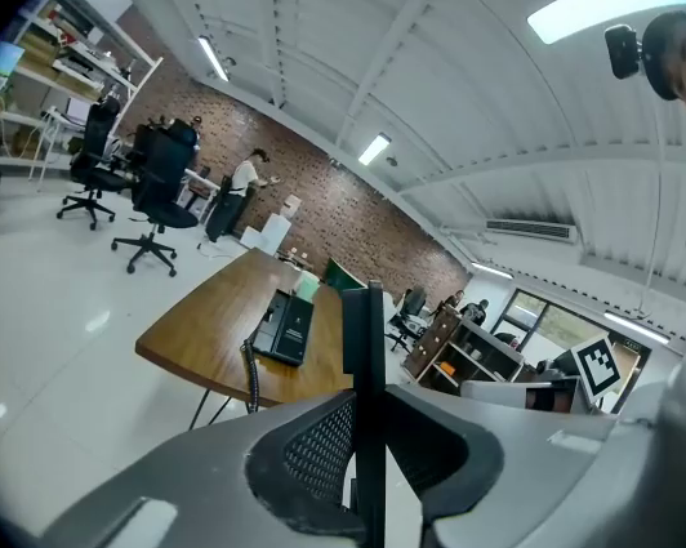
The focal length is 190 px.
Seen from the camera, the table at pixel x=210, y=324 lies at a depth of 1.2 feet.
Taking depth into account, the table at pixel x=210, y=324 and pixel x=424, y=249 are 14.5 feet apart.
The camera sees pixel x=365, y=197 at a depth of 12.1 feet.
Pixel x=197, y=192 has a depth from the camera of 4.8 feet.
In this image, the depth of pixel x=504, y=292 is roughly 11.9 feet.
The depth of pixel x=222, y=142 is 9.9 feet.
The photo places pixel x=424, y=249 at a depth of 13.7 feet.
